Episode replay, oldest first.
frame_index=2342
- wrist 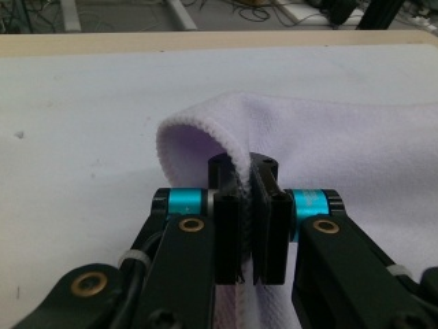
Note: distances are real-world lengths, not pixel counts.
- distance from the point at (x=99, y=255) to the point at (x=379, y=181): 15.5 cm
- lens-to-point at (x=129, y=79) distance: 24.6 cm
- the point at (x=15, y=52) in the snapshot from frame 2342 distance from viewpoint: 25.3 cm
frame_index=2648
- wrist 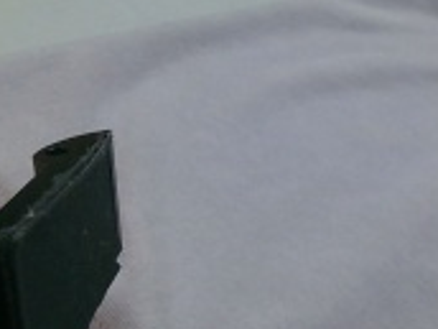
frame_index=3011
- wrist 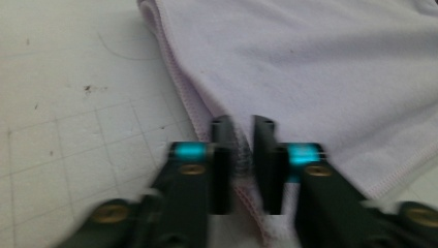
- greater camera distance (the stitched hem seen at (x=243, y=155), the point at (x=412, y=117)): The point at (x=412, y=117)
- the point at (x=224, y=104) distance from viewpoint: 11.2 cm
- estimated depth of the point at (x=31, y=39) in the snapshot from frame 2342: 28.3 cm
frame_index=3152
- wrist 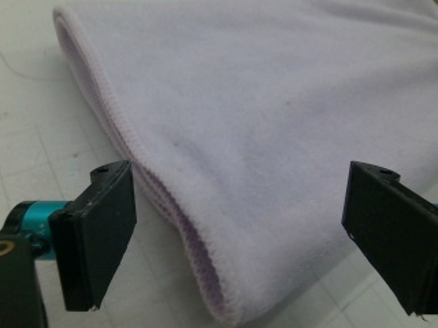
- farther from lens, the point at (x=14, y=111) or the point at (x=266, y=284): The point at (x=14, y=111)
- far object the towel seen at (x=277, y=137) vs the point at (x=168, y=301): The towel seen at (x=277, y=137)
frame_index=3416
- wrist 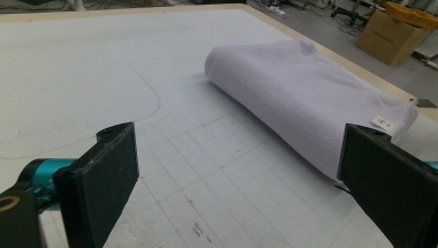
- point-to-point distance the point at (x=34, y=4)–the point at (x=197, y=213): 220.7 cm
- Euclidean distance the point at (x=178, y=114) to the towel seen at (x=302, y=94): 12.6 cm
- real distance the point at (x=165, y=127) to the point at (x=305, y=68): 19.3 cm
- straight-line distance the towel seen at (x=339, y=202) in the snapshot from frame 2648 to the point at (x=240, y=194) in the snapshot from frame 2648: 4.4 cm
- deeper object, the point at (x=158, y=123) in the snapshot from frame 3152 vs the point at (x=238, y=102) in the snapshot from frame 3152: The point at (x=238, y=102) in the snapshot from frame 3152
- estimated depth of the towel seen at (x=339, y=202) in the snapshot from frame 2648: 23.8 cm
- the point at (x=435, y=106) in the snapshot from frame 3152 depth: 22.1 cm
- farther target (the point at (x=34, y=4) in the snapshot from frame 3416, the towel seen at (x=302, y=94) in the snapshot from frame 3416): The point at (x=34, y=4) in the snapshot from frame 3416
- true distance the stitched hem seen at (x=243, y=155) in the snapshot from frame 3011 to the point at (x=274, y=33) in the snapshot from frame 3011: 12.8 cm
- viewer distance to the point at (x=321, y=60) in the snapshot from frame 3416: 34.5 cm
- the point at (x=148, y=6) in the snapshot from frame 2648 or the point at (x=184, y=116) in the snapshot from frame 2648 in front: The point at (x=184, y=116) in the snapshot from frame 2648
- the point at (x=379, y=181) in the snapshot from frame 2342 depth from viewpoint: 16.6 cm
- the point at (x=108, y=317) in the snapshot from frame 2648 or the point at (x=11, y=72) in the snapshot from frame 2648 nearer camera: The point at (x=108, y=317) in the snapshot from frame 2648
